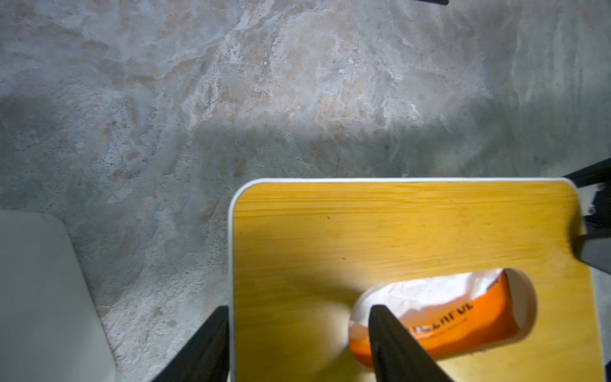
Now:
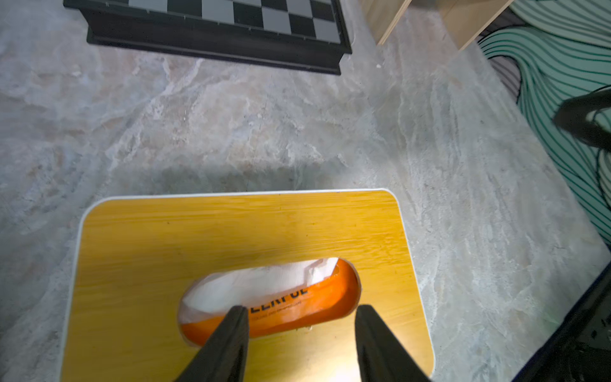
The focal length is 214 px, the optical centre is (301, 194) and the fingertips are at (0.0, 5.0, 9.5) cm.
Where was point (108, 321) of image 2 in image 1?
[272, 341]
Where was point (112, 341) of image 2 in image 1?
[279, 364]
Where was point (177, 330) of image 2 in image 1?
[348, 352]
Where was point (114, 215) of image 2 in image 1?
[266, 203]
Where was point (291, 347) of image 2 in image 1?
[465, 375]
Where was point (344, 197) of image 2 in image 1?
[520, 188]
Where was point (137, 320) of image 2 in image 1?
[304, 340]
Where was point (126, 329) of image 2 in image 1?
[293, 350]
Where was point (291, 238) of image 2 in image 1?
[464, 242]
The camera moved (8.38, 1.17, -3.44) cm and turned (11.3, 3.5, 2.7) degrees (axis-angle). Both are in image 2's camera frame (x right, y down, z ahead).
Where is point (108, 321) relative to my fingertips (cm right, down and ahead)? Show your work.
In image 1: (272, 341)
Lens distortion: small
Corrected for the turn = (272, 341) rotated by (-11.3, -3.5, -2.7) degrees = (261, 418)
Disparity in x = 261 - 108 = 153 px
Pixels from centre = 261 - 301 = -40 px
Depth = (focal length * move right - pixels from centre * move ahead) / disparity = (214 * 8.38 - (-40) * (-3.44)) / 153 = (1793.32 - 137.6) / 153 = 1655.72 / 153 = 10.8 cm
Right of the camera ≈ -9.7 cm
Down from the camera ≈ 6.0 cm
From the fingertips = (right, down, depth) - fingertips = (-9.7, 6.0, 10.8) - (0.0, 5.0, 9.5) = (-9.7, 1.0, 1.3) cm
Between the fingers? no
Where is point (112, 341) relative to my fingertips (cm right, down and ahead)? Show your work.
In image 1: (279, 364)
Lens distortion: small
Corrected for the turn = (279, 364) rotated by (-11.3, -3.5, -2.7) degrees = (270, 450)
Disparity in x = 270 - 112 = 158 px
Pixels from centre = 270 - 301 = -31 px
Depth = (focal length * move right - pixels from centre * move ahead) / disparity = (214 * 8.38 - (-31) * (-3.44)) / 158 = (1793.32 - 106.64) / 158 = 1686.68 / 158 = 10.7 cm
Right of the camera ≈ -9.5 cm
Down from the camera ≈ 6.9 cm
From the fingertips = (right, down, depth) - fingertips = (-9.5, 6.9, 10.7) - (0.0, 5.0, 9.5) = (-9.5, 1.9, 1.2) cm
Between the fingers? no
